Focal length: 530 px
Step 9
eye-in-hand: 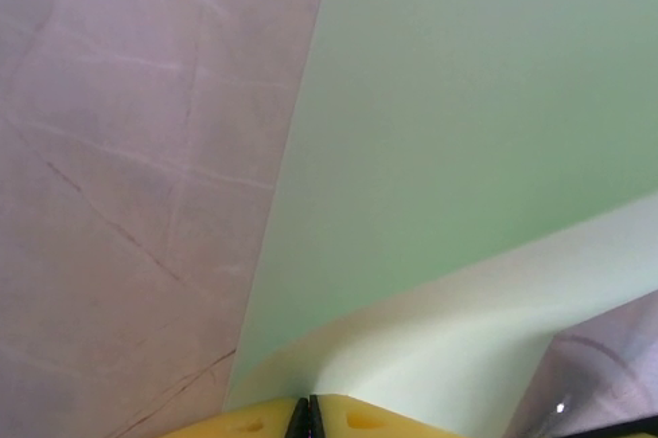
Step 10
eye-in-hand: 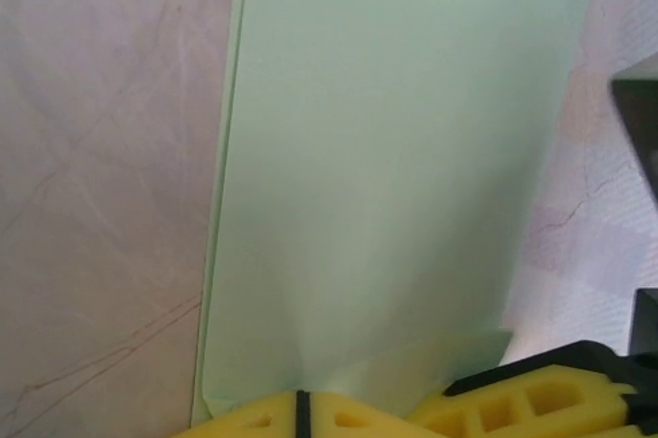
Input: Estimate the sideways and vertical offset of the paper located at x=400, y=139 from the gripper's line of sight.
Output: 1.7 cm to the right; 4.5 cm up.
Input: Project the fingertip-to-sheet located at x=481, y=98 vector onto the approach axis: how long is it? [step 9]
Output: 1.8 cm.
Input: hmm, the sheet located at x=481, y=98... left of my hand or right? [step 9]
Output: Right.
